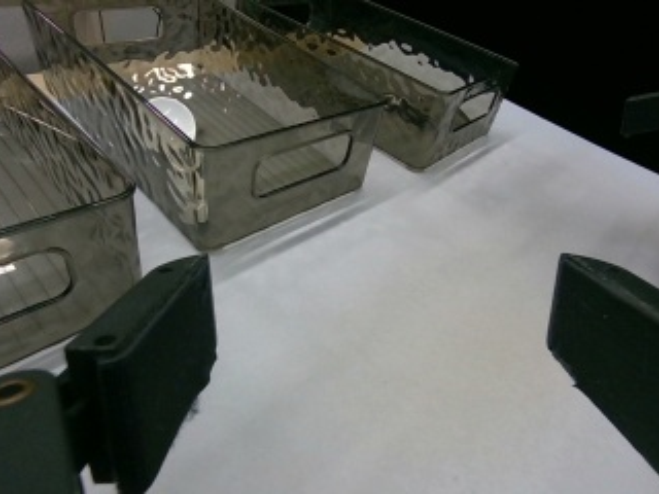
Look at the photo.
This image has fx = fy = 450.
Question: Is the surface at x=507, y=221 or is the surface at x=184, y=62 the farther one from the camera?
Answer: surface at x=184, y=62

Question: Is the surface at x=209, y=23 or is the surface at x=353, y=445 the farther one from the camera?
Answer: surface at x=209, y=23

Question: Is the surface at x=217, y=416 or is the surface at x=326, y=340 the farther one from the camera?
Answer: surface at x=326, y=340

Question: Tell me the distance from the viewpoint to the surface at x=209, y=433. In cm, please. Leave out the unit.
Answer: 20.3

Question: What's the length of the vector from the surface at x=353, y=445 to the surface at x=507, y=221, in cm? Leave out the unit.
Answer: 24.1

